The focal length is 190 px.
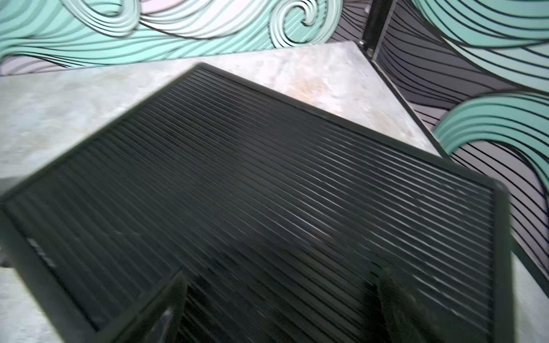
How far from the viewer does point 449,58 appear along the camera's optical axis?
25.0 cm

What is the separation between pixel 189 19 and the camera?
1.137 feet

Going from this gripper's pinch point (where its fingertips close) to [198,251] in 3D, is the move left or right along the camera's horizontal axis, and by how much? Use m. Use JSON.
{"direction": "left", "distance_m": 0.050}

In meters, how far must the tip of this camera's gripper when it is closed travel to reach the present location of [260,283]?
0.02

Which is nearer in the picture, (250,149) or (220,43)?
(250,149)

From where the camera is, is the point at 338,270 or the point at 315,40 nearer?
the point at 338,270

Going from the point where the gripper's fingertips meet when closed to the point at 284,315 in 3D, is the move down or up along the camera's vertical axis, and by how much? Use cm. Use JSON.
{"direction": "down", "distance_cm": 1.9}

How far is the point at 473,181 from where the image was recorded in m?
0.14

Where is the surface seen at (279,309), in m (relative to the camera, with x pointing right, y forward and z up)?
(0.000, 0.101, -0.068)

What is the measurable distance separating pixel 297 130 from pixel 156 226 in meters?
0.13

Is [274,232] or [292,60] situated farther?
[292,60]

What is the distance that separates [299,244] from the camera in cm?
11.9

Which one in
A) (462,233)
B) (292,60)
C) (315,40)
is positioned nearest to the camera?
(462,233)

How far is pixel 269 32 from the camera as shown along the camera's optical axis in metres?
0.38

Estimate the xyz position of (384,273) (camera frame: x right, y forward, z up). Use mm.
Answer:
(49, 89, -45)

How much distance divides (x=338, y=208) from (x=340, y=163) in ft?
0.12

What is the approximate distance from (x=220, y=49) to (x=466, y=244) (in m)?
0.45

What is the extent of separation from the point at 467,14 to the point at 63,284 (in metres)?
0.43

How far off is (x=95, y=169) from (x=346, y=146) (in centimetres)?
20.3

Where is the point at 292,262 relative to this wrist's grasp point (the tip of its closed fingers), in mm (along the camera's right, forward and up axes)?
(8, 18, 0)

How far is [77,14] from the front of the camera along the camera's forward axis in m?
0.32

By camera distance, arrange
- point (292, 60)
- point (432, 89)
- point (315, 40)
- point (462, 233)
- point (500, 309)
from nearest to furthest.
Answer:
1. point (500, 309)
2. point (462, 233)
3. point (432, 89)
4. point (292, 60)
5. point (315, 40)

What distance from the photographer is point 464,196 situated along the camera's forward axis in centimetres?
13.7

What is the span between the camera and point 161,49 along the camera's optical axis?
36.9 cm

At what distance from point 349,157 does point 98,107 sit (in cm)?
34.7

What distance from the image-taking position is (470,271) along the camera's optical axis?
0.358 ft

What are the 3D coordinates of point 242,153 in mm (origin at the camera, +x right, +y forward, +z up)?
(-30, 160, 13)
